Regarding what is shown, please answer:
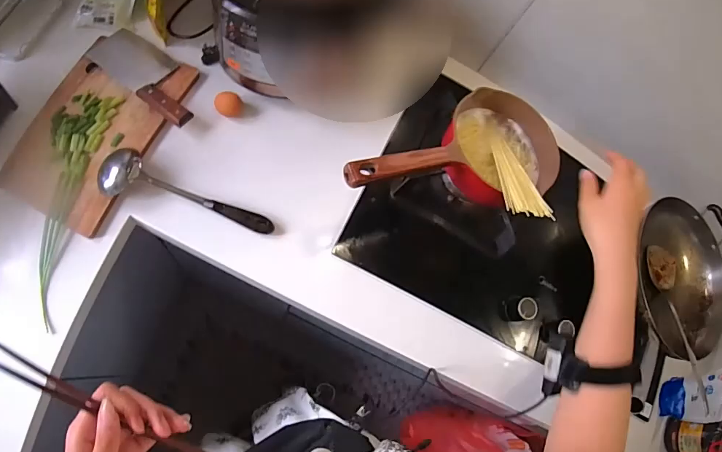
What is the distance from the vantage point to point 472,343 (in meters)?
0.707

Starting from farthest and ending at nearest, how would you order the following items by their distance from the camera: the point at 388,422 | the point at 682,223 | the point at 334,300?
1. the point at 388,422
2. the point at 682,223
3. the point at 334,300

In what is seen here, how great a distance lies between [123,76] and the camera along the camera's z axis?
698 mm

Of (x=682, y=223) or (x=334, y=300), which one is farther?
(x=682, y=223)

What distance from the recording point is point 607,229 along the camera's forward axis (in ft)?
1.301

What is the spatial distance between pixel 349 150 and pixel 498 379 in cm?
46.7

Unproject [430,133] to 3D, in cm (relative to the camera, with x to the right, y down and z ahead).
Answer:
(12.4, -16.9, 79.2)

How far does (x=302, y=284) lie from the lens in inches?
27.02

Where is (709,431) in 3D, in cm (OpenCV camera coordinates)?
(73.4, 38.1, 64.0)

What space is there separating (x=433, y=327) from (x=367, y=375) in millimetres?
819

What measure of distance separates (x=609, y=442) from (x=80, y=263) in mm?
746

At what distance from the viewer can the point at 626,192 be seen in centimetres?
41.7

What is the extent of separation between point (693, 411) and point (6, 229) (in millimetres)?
1366

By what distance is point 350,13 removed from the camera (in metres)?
0.642

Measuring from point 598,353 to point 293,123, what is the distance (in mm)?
586

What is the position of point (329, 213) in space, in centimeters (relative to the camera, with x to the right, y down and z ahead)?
(-5.0, -2.0, 72.0)

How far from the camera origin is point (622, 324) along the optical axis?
0.377m

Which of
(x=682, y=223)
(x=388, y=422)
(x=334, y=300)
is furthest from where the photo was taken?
(x=388, y=422)

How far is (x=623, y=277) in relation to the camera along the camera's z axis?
387mm

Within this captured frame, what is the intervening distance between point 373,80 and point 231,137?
275 mm

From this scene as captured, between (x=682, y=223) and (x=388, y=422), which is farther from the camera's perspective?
(x=388, y=422)

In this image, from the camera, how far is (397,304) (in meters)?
0.704
